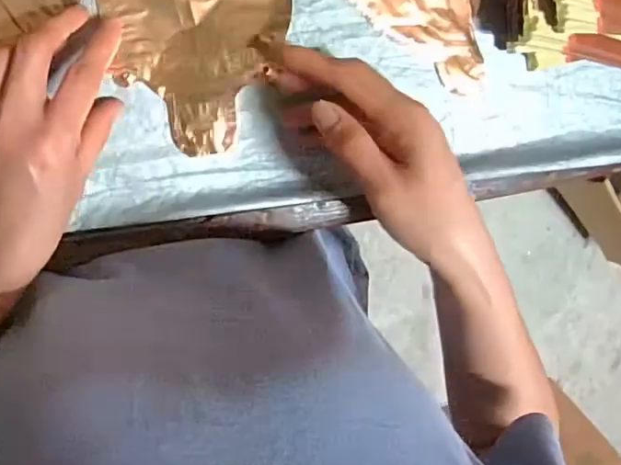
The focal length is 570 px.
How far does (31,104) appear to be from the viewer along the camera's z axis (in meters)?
0.253

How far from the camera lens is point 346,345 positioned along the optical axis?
270mm

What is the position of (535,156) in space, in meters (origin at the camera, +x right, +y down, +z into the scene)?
(0.188, -0.057, 0.431)

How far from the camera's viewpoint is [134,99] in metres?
0.335

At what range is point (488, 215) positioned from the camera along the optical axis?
4.172ft

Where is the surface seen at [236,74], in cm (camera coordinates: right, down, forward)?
(-4.4, -10.0, 34.9)

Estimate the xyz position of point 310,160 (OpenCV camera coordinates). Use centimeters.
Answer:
(0.0, -4.8, 38.3)

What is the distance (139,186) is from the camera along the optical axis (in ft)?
1.160

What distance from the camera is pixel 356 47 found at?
369 mm

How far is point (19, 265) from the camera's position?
27.4 centimetres

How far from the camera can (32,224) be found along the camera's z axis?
0.265 meters

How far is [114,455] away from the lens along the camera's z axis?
0.210 meters
